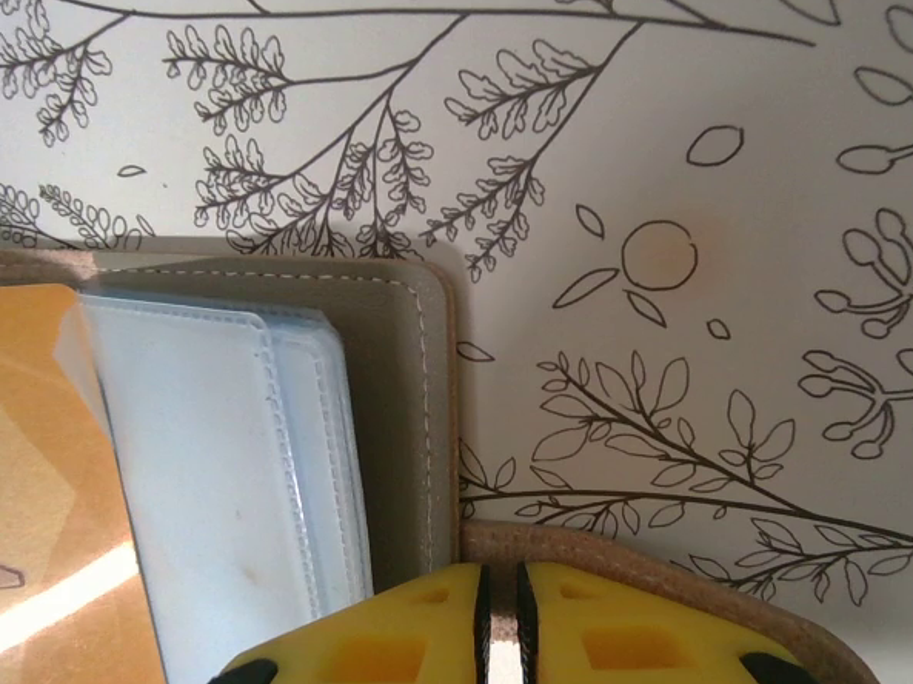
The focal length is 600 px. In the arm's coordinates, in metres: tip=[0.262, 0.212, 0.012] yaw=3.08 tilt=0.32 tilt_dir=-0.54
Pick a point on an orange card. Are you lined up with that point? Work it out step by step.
Orange card: at (54, 499)
Spot straight below the gripper: (504, 589)
Offset right in the image ≈ -0.075 m
Offset up in the image ≈ 0.010 m
Image right, in the arm's axes = (cos(yaw), sin(yaw)) = (cos(3.08), sin(3.08)) = (-0.998, 0.062)
Image up, in the arm's axes = (-sin(yaw), cos(yaw)) = (-0.062, -0.998)
Move = offset right × image right + offset up × image up = -0.075 × (-0.998, 0.062) + 0.010 × (-0.062, -0.998) = (0.074, -0.015) m
Goal = tip + move = (0.262, 0.212) + (0.074, -0.015) = (0.336, 0.197) m
Length of the move = √(0.074² + (-0.015)²) = 0.076 m
Lined up (within 0.02 m)? 0.076 ≥ 0.02, so no
